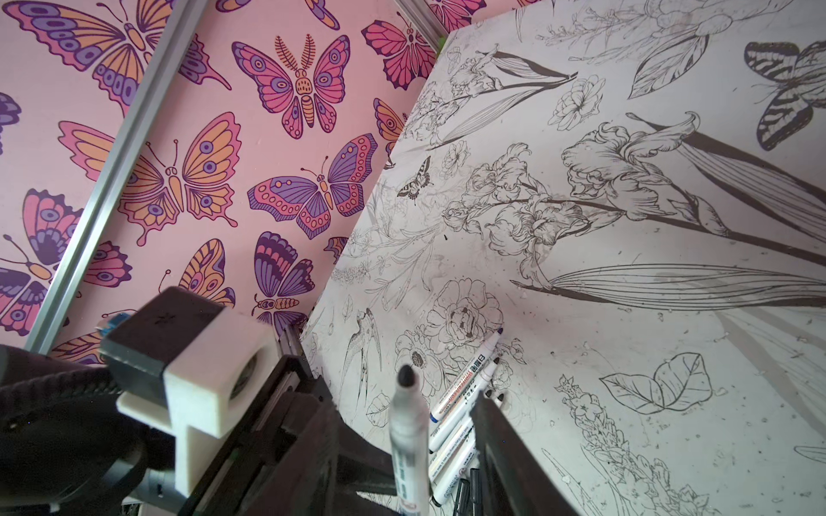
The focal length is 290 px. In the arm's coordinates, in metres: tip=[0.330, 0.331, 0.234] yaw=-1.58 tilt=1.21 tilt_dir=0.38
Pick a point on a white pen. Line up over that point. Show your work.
White pen: pixel (440, 409)
Going straight down, the gripper lands at: (602, 437)
Gap right in the image ≈ -0.150 m
Gap up in the image ≈ 0.031 m
Image right, in the arm's axes = (cos(yaw), sin(yaw)) = (cos(-1.58), sin(-1.58)) = (-0.009, -1.000)
Image up, in the arm's axes = (-sin(yaw), cos(yaw)) = (1.000, -0.009)
Move = gap right × image right + gap up × image up = -0.150 × (-0.009, -1.000) + 0.031 × (1.000, -0.009) = (0.032, 0.150) m
New position = tip + move = (0.330, 0.331) + (0.032, 0.150) = (0.362, 0.481) m
Length of the move = √(0.032² + 0.150²) = 0.153 m
Lined up before moving (within 0.02 m)? 0.153 ≥ 0.02, so no
